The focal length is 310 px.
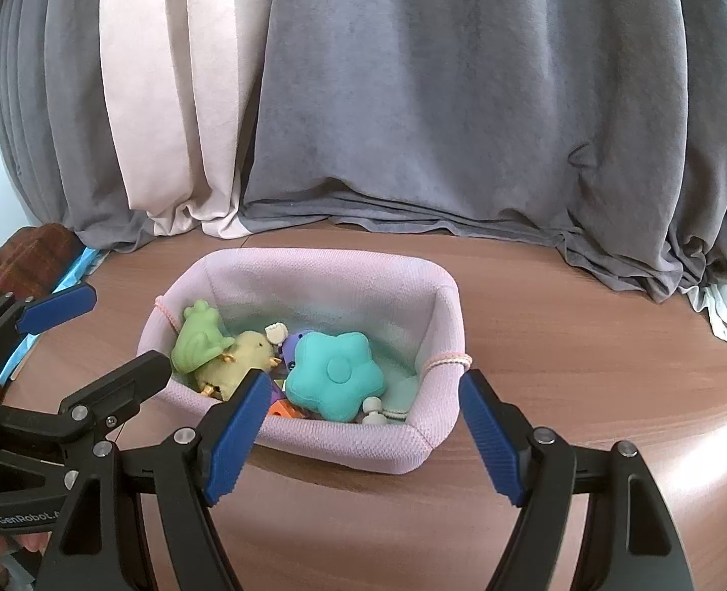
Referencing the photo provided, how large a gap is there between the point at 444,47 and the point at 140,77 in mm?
411

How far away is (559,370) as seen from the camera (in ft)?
0.899

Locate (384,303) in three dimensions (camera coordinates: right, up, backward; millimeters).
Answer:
(16, -6, -236)

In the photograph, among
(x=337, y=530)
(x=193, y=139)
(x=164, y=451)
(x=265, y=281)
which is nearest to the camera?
(x=164, y=451)

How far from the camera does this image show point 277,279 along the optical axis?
0.254 metres

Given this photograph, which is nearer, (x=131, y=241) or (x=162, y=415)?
(x=162, y=415)

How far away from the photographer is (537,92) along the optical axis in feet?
0.833

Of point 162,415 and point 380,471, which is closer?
point 380,471

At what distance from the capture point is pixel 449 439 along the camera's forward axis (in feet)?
0.785

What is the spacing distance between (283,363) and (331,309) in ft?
0.209

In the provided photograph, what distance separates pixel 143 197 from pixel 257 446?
0.402 m

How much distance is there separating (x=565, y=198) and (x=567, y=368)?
0.892 feet

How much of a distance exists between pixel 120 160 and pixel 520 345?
57.9 centimetres

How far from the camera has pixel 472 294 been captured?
1.200 ft

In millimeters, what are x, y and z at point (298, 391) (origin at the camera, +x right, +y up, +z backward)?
(-47, -70, -214)

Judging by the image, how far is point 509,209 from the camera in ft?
1.326

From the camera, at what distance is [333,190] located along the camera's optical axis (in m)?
0.455

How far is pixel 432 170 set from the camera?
0.418m

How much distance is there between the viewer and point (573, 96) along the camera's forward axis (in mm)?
266

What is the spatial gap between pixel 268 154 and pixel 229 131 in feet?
0.232

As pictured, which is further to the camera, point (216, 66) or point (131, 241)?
point (131, 241)

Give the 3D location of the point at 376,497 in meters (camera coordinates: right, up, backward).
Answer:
(0.010, -0.158, -0.207)

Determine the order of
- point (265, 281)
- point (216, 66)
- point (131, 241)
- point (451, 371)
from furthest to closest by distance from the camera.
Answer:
point (131, 241) → point (216, 66) → point (265, 281) → point (451, 371)
